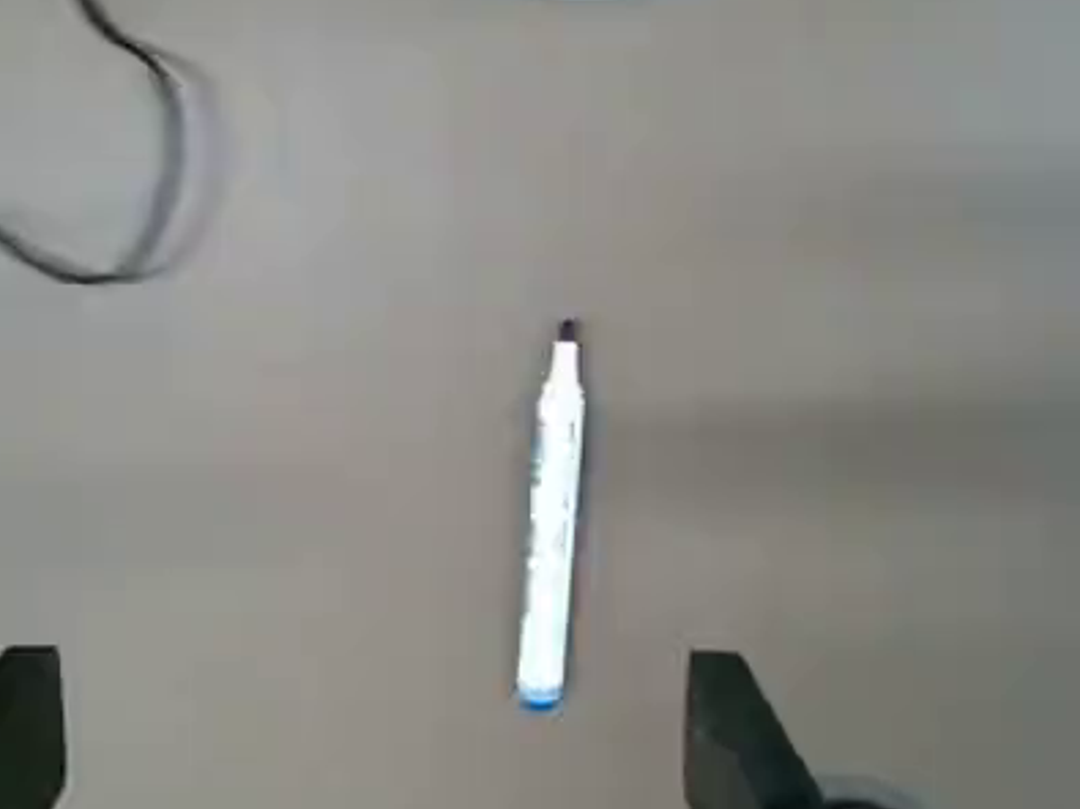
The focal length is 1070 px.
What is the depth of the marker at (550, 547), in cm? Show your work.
True size ≈ 13.7 cm
Endpoints: (539, 709), (567, 319)
Apparent size = √((567 - 539)² + (709 - 319)²) = 391 px
Distance from the camera = focal length × true size / apparent size = 1070 × 13.7 / 391 = 37.5 cm
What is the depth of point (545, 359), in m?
0.368
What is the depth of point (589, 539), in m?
0.373
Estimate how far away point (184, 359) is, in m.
0.392
